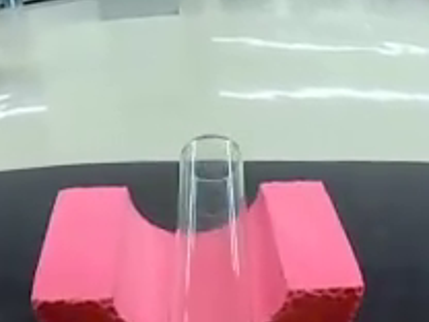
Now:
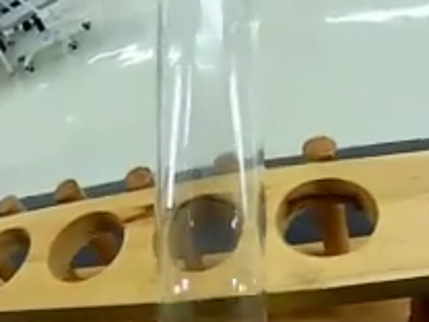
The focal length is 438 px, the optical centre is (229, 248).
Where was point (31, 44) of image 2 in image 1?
out of view
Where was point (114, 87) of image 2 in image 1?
out of view
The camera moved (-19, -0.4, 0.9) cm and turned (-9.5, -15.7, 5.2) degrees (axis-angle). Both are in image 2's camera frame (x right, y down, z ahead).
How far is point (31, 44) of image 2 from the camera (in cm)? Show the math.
Same point in image 1: out of view, so can't triangulate
Depth by eye ~ 271.4 cm
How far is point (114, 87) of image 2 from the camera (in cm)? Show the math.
Same point in image 1: out of view, so can't triangulate
Depth by eye ~ 203.2 cm
